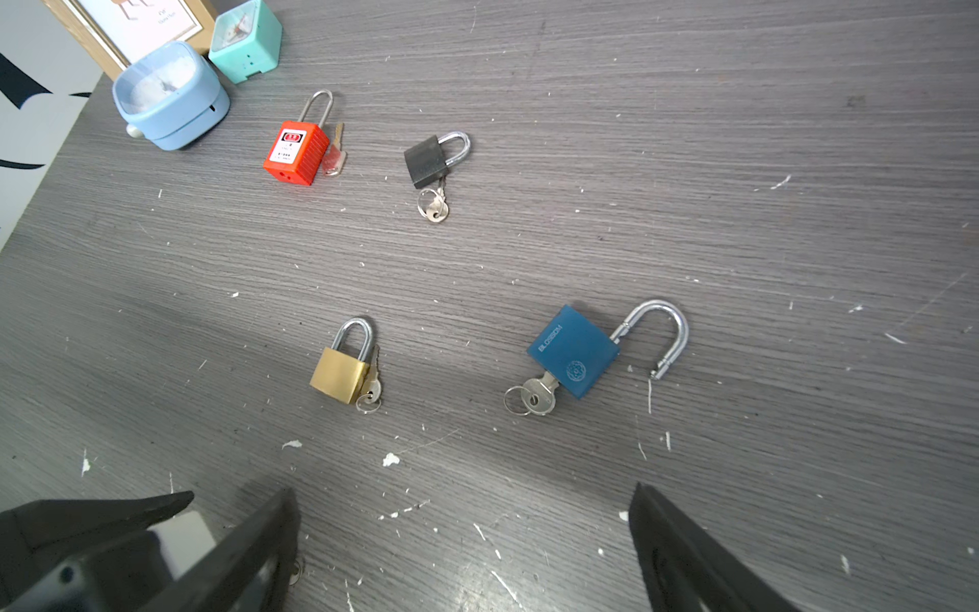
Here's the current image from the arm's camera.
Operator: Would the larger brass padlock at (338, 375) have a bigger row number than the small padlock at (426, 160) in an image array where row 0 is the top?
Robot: yes
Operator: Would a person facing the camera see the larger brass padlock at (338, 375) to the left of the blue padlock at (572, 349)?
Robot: no
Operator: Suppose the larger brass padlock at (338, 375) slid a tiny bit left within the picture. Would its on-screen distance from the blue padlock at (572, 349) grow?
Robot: yes
